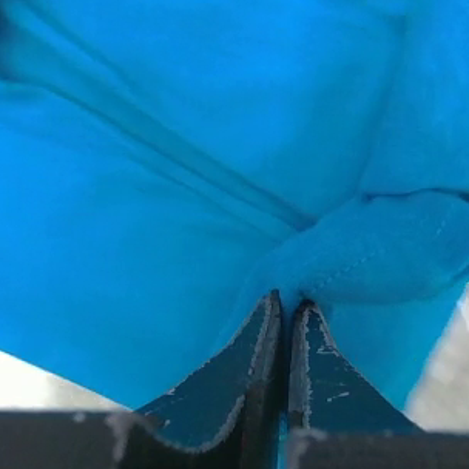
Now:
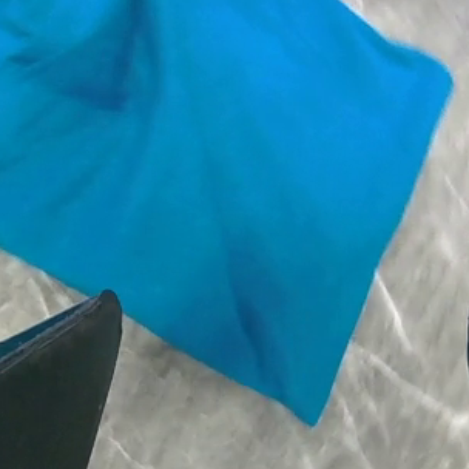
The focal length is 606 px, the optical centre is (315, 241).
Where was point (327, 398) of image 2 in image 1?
out of view
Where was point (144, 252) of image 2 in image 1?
hidden
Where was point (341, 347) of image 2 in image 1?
out of view
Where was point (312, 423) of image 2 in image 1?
out of view
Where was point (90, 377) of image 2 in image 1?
on the gripper
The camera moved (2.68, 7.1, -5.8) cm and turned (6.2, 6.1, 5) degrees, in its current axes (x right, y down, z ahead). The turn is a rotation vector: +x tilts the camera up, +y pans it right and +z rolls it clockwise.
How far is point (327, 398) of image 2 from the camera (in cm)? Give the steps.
Same point in image 1: out of view, so can't triangulate
Estimated depth ≈ 30.5 cm
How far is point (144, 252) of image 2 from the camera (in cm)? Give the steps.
Same point in image 1: hidden, so can't triangulate
Estimated depth ≈ 28.9 cm
